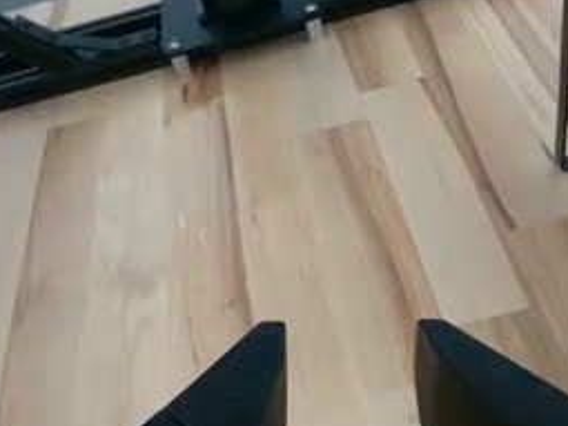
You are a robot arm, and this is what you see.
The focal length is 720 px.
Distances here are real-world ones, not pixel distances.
est. distance pixel (128,275) to pixel (348,101): 0.191 m
est. distance pixel (261,152) to pixel (65,391): 0.194 m
est. distance pixel (121,246) to pixel (446,52): 0.262 m
farther of pixel (480,351) and pixel (65,391): Pixel (65,391)
pixel (446,52) distance from lens: 0.510 m
lens-to-pixel (261,152) distance: 0.474 m
pixel (128,275) or pixel (348,101) farther away: Pixel (348,101)
pixel (121,246) camera range: 0.440 m
